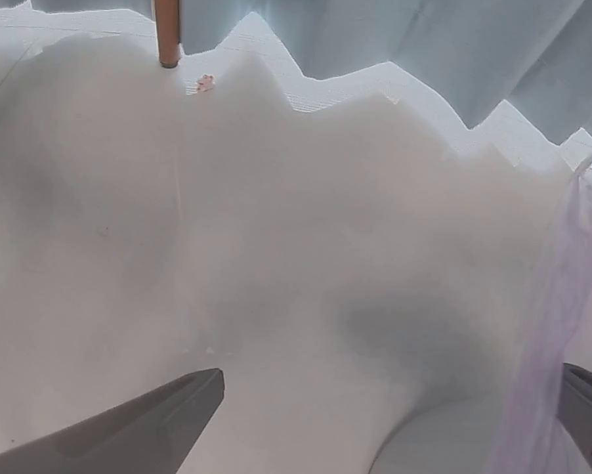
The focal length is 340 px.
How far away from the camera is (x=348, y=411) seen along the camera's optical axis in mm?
254

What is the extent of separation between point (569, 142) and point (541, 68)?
0.220 m

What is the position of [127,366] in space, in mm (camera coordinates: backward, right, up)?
(-241, -126, -95)

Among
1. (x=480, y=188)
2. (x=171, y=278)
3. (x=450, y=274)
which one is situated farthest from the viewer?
(x=480, y=188)

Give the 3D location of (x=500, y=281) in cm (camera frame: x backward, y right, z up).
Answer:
(-33.1, 22.1, -5.3)

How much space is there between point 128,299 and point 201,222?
0.088 metres

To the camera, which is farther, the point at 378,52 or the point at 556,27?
the point at 378,52

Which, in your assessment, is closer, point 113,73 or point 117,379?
point 117,379

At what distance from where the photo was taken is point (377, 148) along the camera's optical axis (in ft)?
1.253

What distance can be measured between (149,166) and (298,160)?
14.7 centimetres

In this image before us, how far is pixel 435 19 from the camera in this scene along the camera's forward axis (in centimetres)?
34.6

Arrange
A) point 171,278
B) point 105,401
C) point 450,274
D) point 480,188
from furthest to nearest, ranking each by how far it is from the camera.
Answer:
1. point 480,188
2. point 450,274
3. point 171,278
4. point 105,401

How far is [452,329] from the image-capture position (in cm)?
29.8

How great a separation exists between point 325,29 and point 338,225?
8.12 inches

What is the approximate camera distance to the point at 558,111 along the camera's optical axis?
385mm

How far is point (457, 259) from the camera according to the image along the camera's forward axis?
33.4cm

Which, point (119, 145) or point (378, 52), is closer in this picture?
point (119, 145)

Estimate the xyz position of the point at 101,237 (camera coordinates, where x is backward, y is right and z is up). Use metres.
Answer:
(-0.278, -0.165, -0.003)

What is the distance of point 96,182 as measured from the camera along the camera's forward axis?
29.8 cm

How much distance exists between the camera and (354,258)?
12.37 inches

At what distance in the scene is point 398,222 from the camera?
0.341 meters

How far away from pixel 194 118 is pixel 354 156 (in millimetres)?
177

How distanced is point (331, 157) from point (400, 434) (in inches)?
10.88
